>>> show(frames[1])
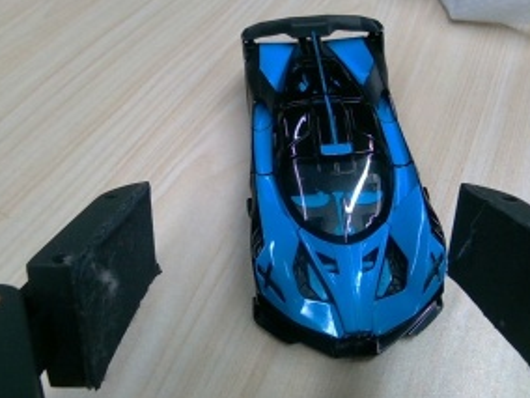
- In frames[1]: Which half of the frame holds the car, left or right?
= right
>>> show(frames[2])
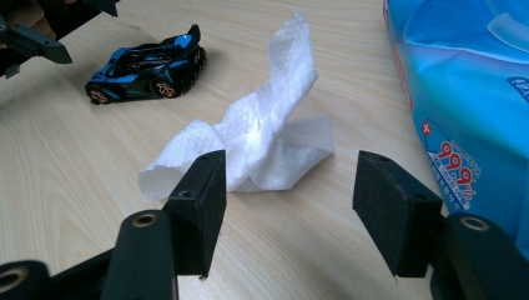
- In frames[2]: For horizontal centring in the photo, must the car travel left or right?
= right
